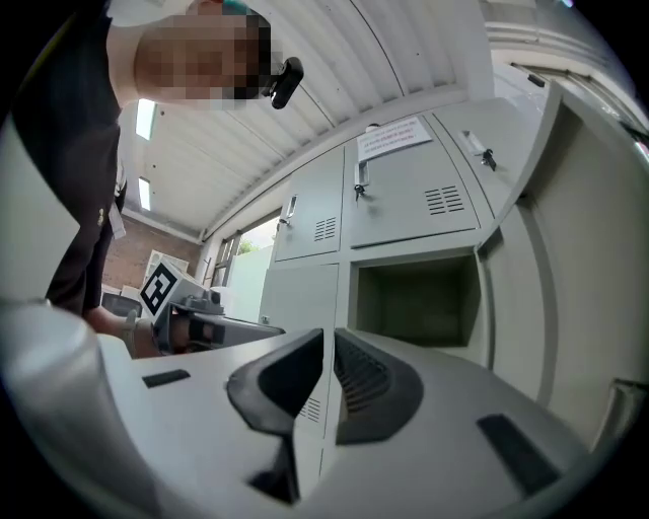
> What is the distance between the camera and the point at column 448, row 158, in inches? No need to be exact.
10 inches
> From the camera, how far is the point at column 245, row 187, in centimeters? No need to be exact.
223 centimeters
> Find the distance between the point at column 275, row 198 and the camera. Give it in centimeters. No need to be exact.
205 centimeters
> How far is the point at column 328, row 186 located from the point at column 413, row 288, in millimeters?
501 millimeters
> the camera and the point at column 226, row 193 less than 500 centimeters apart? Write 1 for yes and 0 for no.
1
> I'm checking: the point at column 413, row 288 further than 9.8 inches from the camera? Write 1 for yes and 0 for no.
1
